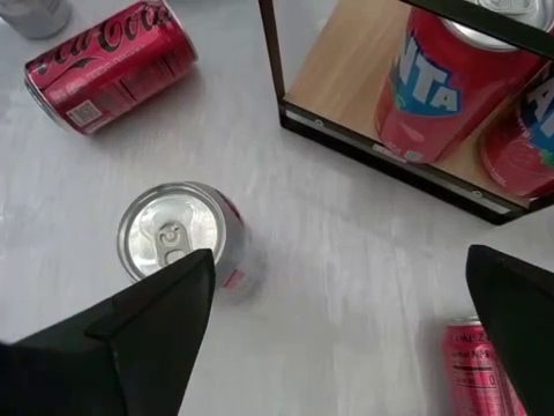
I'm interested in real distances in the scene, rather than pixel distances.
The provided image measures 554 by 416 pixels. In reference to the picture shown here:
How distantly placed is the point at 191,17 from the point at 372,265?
29.2 cm

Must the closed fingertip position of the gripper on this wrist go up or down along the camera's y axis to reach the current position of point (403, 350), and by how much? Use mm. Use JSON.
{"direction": "down", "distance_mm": 89}

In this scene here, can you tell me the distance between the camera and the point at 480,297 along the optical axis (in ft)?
0.320

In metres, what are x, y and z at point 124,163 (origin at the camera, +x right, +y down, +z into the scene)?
(-0.133, -0.039, 0.337)

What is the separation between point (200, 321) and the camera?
0.094 metres

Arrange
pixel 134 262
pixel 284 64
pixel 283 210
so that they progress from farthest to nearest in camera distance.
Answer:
pixel 284 64 → pixel 283 210 → pixel 134 262

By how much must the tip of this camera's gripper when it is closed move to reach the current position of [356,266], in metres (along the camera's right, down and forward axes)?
(0.045, 0.028, 0.189)

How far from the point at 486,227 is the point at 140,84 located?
0.991 feet

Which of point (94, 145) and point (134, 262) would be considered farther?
point (94, 145)

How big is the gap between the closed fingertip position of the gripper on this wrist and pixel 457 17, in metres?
0.111

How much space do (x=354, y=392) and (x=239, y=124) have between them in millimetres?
239

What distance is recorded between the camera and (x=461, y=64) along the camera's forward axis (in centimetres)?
15.9

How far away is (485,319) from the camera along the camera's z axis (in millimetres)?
96

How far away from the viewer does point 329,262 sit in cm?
29.9

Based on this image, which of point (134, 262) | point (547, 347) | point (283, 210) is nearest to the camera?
point (547, 347)

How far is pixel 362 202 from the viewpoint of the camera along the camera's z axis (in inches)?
12.19

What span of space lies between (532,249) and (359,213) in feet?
0.469

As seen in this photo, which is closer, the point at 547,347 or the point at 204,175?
the point at 547,347

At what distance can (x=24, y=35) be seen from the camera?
36.4 cm

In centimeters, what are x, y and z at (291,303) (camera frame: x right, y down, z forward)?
(1.2, 7.5, 29.4)

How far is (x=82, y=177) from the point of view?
0.337 meters

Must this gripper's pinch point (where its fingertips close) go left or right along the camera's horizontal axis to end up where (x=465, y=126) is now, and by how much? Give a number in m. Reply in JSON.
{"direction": "right", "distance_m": 0.088}

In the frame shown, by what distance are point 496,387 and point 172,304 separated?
0.730 ft

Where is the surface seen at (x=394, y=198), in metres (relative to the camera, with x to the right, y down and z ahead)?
(0.099, -0.008, 0.309)

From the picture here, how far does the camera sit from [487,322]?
9.4 centimetres

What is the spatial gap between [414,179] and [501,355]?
224mm

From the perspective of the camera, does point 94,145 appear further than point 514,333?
Yes
